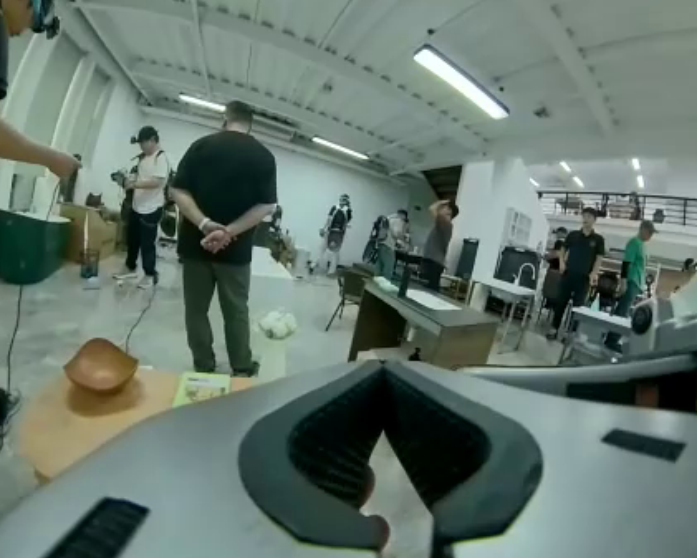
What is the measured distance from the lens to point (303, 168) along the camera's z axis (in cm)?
464.1

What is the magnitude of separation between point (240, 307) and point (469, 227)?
145.15 inches

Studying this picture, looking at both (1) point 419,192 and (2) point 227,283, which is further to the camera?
(1) point 419,192

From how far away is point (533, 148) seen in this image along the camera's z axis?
252.5 centimetres

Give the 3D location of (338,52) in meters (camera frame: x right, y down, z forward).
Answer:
(-0.168, -2.366, 2.004)

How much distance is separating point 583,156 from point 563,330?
215.1cm

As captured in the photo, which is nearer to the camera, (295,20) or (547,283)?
(295,20)

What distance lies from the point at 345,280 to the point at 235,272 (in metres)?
1.260

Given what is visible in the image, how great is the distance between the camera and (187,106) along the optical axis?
357.1cm

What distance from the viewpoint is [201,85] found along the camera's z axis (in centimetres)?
287.0

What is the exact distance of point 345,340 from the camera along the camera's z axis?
2.429 m

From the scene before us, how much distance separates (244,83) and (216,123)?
1.206m

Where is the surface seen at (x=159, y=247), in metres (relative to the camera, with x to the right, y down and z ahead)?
(-3.424, -0.467, 4.014)

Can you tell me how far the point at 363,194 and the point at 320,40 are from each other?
3450 millimetres

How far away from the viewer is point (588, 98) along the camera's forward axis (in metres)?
1.210

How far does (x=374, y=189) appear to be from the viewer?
5.253 m

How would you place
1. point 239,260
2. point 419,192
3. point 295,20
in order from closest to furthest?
1. point 239,260
2. point 295,20
3. point 419,192

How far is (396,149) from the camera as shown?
447.9 cm

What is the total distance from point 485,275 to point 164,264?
461.9cm

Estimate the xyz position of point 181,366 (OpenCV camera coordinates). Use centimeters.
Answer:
(-110.3, 60.1, 151.1)

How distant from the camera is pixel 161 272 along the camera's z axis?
9.697ft

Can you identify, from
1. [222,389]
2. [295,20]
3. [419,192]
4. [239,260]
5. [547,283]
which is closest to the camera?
[222,389]

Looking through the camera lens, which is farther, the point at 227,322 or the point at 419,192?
the point at 419,192
